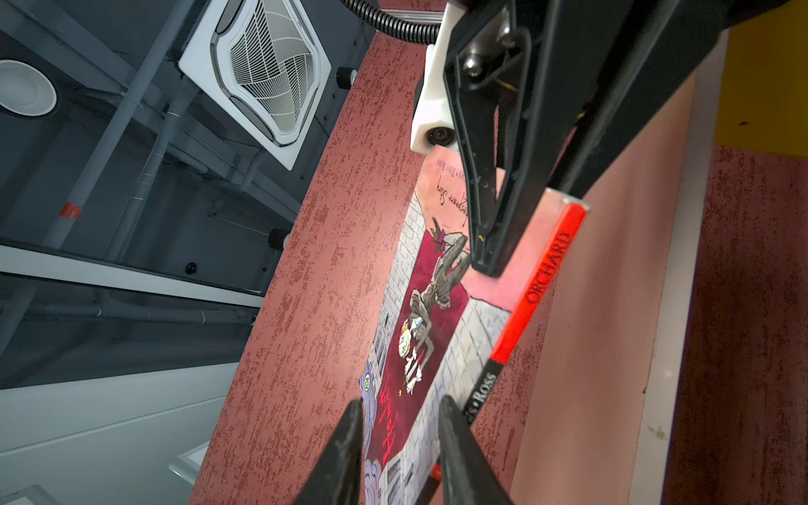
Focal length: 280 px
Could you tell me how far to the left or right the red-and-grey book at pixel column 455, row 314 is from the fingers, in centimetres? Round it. Right 2 cm
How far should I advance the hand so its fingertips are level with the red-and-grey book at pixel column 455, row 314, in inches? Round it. 1 in
